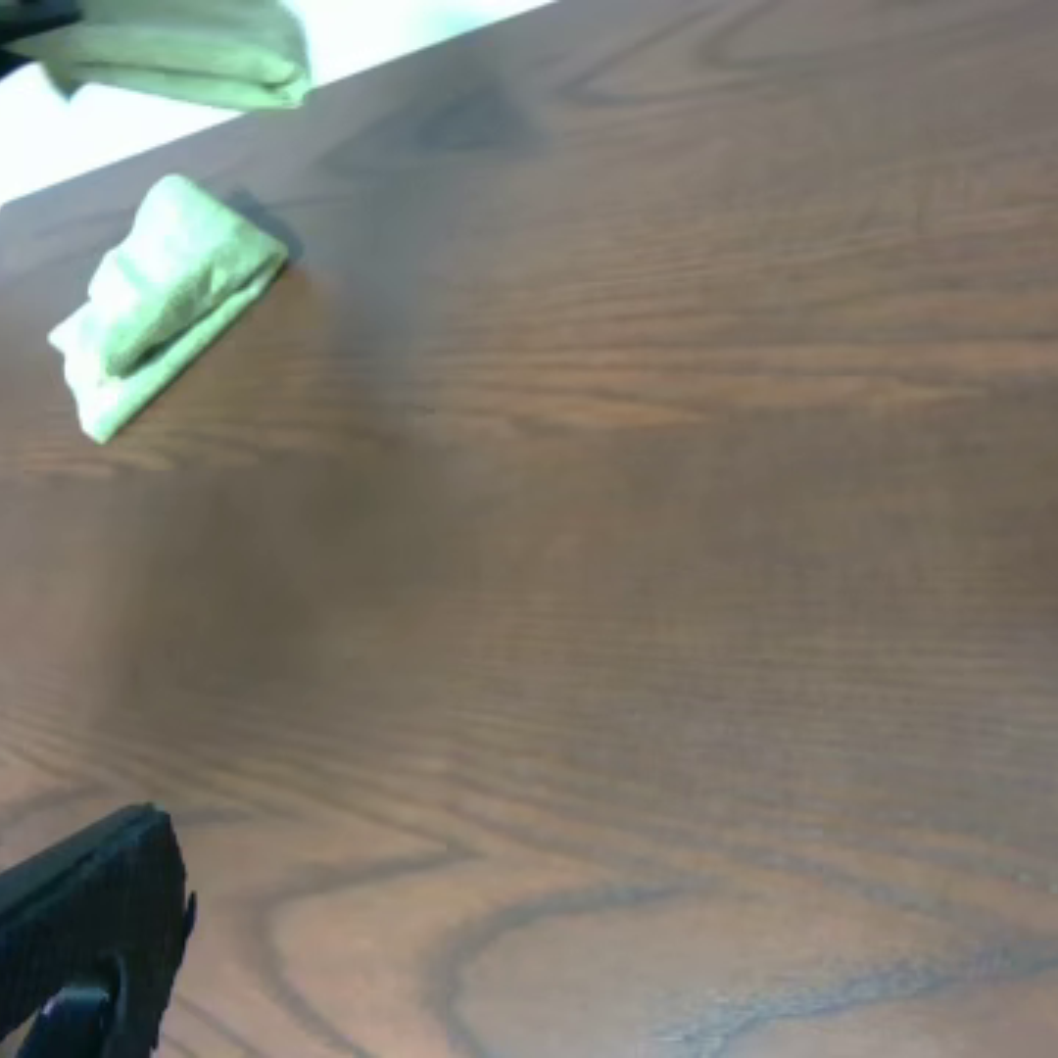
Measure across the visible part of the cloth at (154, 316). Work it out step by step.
True size ≈ 16.6 cm
Endpoints: (83, 421), (228, 210)
Size in the image = √((228 - 83)² + (421 - 210)²) = 256 px
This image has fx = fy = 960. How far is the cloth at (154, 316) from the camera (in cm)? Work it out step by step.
Distance from the camera = focal length · true size / size in the image = 960 · 16.6 / 256 = 62.3 cm
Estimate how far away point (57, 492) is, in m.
0.616
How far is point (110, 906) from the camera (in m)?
0.085
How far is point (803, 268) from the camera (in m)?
0.406
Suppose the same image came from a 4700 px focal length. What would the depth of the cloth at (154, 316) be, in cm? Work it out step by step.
Distance from the camera = focal length · true size / size in the image = 4700 · 16.6 / 256 = 304.8 cm
